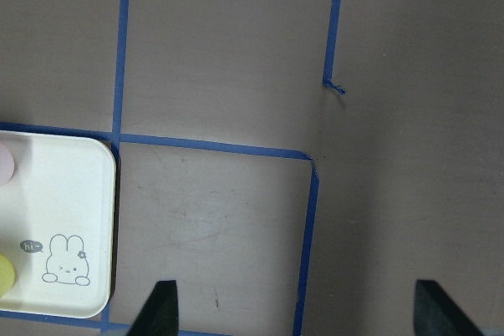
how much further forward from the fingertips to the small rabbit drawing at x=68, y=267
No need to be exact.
0.30 m forward.

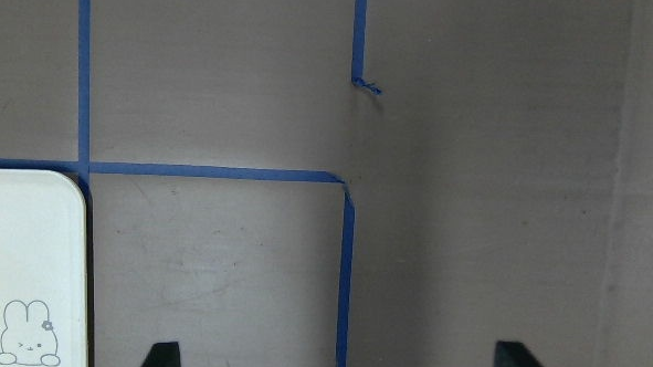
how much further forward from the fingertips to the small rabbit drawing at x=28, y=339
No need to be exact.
0.30 m forward.

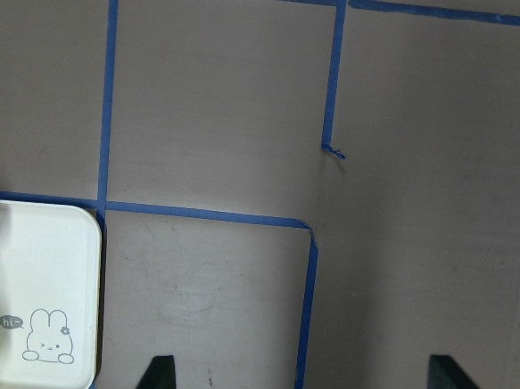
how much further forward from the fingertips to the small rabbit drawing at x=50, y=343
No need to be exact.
0.30 m forward.

